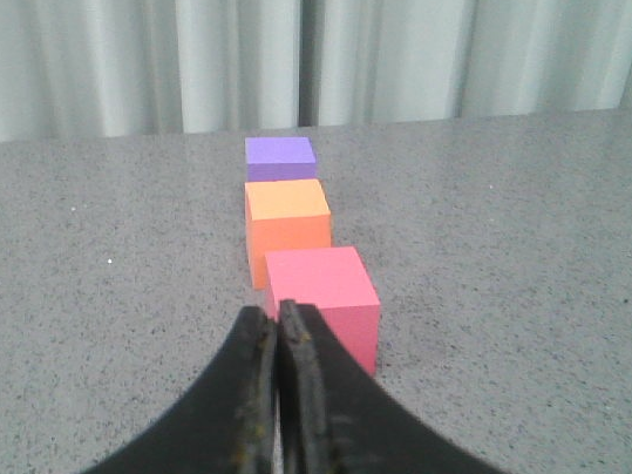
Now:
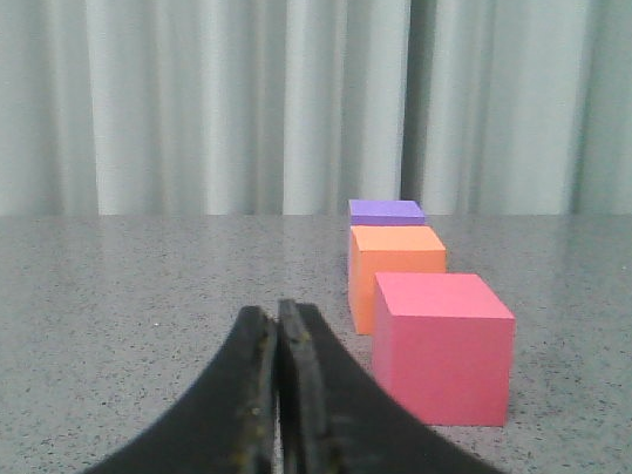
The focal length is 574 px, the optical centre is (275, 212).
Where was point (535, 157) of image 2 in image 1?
[424, 65]
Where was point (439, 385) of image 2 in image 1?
hidden
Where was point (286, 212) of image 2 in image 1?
[187, 130]
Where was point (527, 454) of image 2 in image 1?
hidden
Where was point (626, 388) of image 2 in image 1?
[473, 330]
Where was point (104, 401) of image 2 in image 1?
[20, 395]
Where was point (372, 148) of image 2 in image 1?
[269, 61]
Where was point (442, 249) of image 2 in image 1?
[327, 211]
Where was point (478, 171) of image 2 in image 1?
[373, 78]
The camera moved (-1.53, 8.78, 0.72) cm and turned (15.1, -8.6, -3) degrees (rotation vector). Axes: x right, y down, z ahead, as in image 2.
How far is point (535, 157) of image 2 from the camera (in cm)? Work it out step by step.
In image 1: (424, 65)
Lens distortion: small
Without the rotation = (424, 65) rotated by (-15.1, 8.6, 3) degrees = (518, 226)
Disparity in y = 226 - 157 = 69 px
Pixels from centre = 226 - 212 = 14 px
Depth = (focal length * move down - pixels from centre * move ahead) / disparity = (574 * 8.78 - 14 * 0.72) / 69 = (5039.72 - 10.08) / 69 = 5029.64 / 69 = 72.9 cm
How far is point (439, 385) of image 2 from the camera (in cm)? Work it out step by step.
In image 1: hidden, so can't triangulate
Depth ~ 29.4 cm
